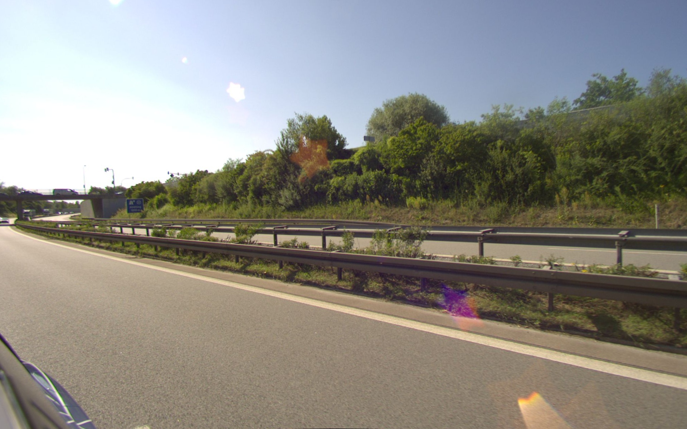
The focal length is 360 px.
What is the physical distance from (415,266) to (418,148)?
943 inches

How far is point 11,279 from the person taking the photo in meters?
9.28

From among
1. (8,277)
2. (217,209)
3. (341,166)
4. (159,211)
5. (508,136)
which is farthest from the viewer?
(159,211)

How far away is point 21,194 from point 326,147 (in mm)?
77773

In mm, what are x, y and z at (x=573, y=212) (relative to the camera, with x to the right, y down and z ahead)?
(12592, -40, 19084)

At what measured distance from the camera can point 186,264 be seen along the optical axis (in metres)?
11.7

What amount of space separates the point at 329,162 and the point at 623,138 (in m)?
22.4

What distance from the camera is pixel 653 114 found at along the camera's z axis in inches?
742

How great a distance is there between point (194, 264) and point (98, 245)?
11.6m

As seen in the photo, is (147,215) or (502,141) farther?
(147,215)

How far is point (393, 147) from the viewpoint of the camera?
27.9 meters

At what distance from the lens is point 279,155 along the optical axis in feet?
124

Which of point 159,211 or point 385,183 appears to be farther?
point 159,211

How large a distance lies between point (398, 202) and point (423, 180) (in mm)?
2576

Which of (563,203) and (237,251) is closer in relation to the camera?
(237,251)

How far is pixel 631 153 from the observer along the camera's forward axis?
18.8m

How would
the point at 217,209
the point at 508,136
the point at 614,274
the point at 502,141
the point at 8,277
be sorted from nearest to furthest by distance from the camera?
the point at 614,274 → the point at 8,277 → the point at 508,136 → the point at 502,141 → the point at 217,209

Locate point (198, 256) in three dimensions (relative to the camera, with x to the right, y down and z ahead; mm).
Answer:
(-4824, 1456, 12287)

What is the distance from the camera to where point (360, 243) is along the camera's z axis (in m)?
12.8

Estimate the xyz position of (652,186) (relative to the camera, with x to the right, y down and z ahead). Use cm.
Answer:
(1555, -128, 1768)

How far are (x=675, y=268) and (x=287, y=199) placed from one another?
31.6 m

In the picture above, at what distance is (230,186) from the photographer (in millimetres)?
44313

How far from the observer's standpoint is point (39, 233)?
1390 inches
